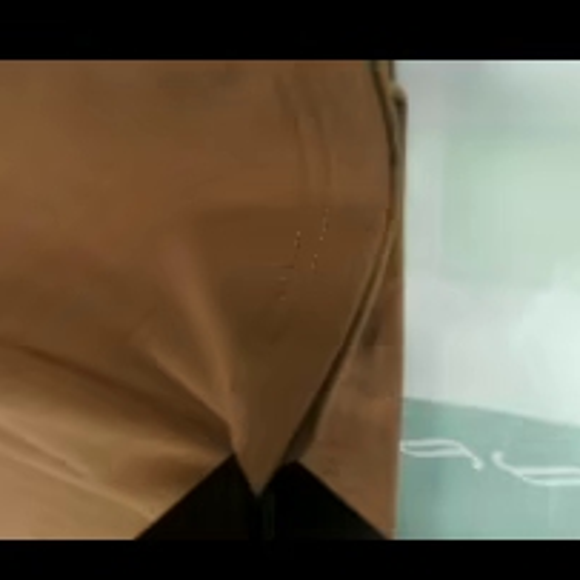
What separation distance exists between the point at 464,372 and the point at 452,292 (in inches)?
1.07

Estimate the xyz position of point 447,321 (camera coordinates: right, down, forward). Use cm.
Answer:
(4.4, 0.9, 18.8)

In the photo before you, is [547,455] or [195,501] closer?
[195,501]

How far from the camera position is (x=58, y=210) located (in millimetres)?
195

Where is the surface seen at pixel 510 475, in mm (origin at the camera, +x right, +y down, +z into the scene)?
(70, 60, 211)

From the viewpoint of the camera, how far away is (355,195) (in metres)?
0.181

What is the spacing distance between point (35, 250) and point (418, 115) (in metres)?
0.119

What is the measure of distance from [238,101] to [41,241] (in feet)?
0.246

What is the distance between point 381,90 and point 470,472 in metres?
0.126

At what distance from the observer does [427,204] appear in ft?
0.565

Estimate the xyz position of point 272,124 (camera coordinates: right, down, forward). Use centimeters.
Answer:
(-0.5, -4.4, 17.8)

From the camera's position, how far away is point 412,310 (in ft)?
0.631

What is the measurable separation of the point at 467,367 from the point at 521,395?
17 millimetres

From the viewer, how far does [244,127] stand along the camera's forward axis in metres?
0.179

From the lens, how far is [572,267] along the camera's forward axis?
166 millimetres

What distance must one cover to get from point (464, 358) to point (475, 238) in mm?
38

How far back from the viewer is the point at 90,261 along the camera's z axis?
0.199 metres

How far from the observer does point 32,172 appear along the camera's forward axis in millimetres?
192

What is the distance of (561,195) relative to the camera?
15.9 cm
